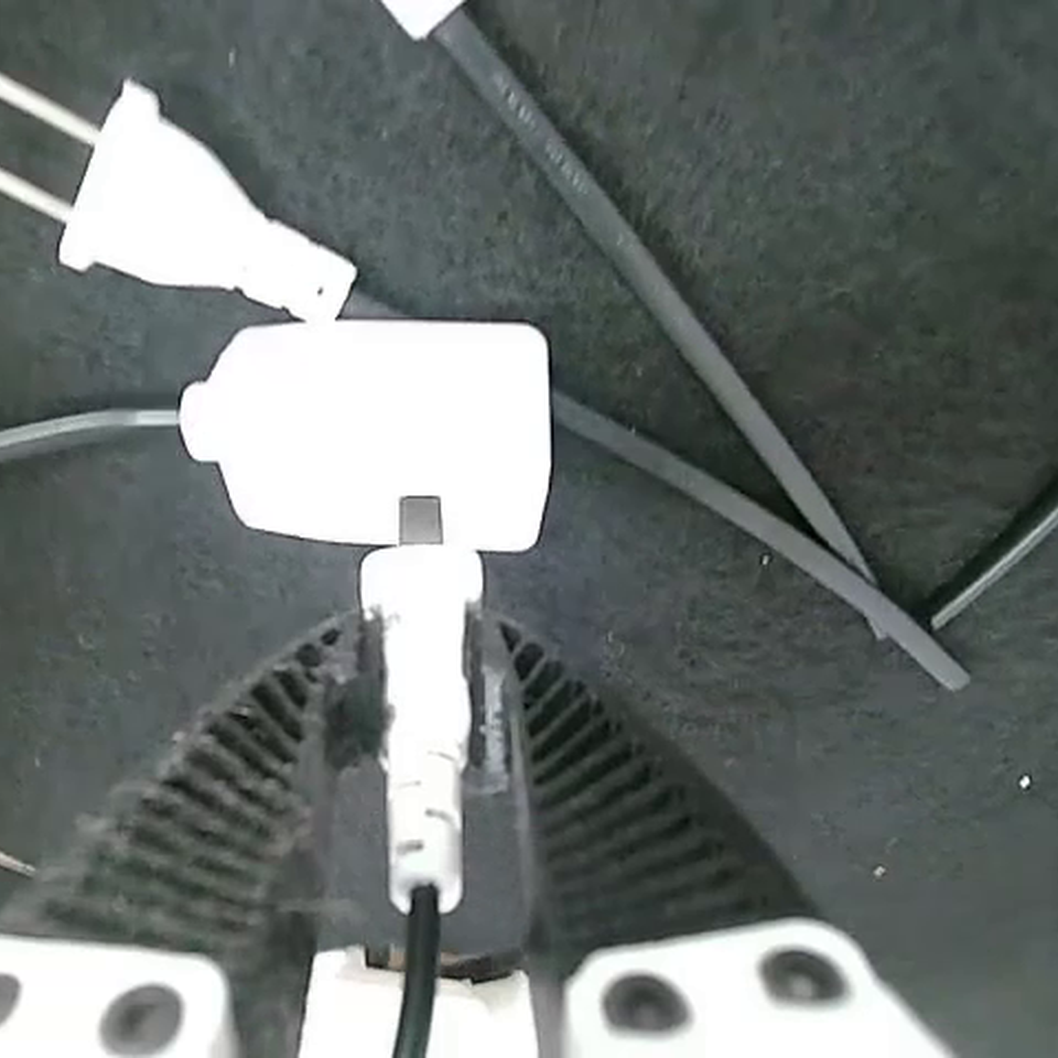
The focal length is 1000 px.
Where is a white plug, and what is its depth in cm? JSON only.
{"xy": [157, 214], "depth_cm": 14.3}
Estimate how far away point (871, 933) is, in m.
0.23
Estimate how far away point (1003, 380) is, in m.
0.15
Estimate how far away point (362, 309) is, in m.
0.15
